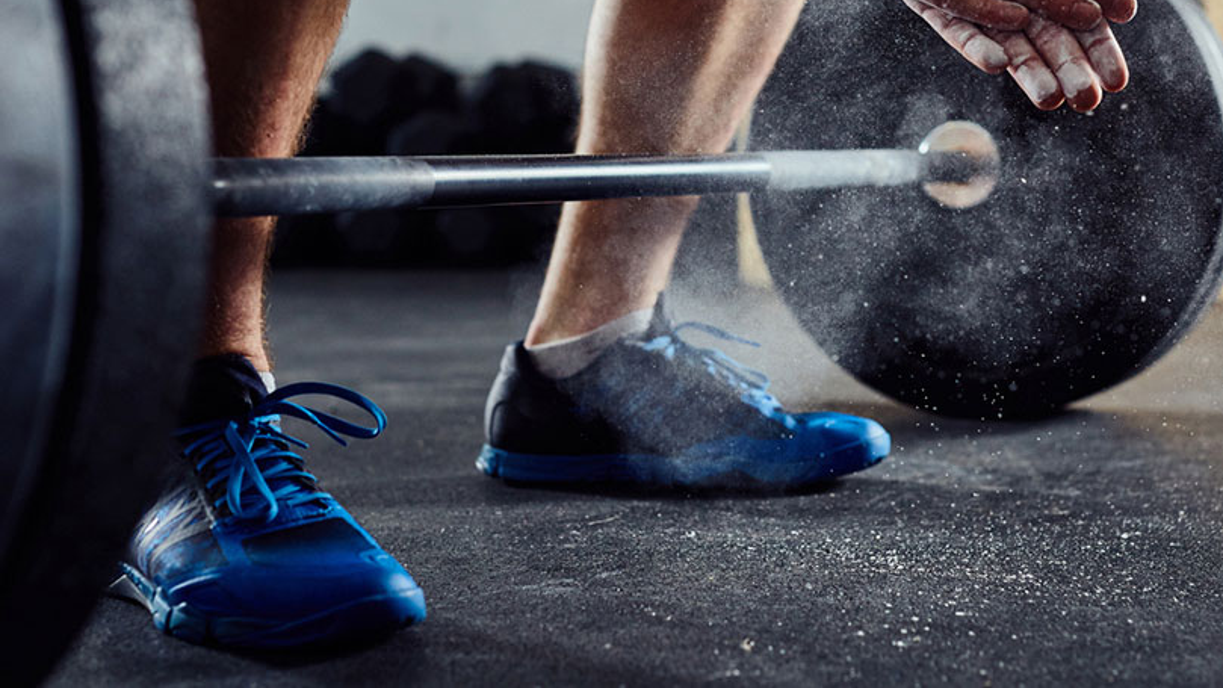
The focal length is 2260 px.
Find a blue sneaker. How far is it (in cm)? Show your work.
Location: (664, 422)
Opposite edges: (486, 409), (891, 439)
Span in pixels = sqrt((891 - 486)**2 + (439 - 409)**2) = 406 px
Actual span ~ 30.9 cm
Distance from the camera = focal length * actual span / span in pixels = 2260 * 30.9 / 406 = 172.0 cm
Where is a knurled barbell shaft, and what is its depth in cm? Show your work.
Location: (560, 177)
Opposite edges: (210, 191), (974, 164)
Span in pixels = sqrt((974 - 210)**2 + (191 - 164)**2) = 764 px
Actual span ~ 48.7 cm
Distance from the camera = focal length * actual span / span in pixels = 2260 * 48.7 / 764 = 144.1 cm
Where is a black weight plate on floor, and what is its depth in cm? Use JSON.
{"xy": [1031, 241], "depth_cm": 185.6}
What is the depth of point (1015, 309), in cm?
185.0
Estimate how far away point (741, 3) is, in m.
1.811
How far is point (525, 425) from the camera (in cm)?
173.3
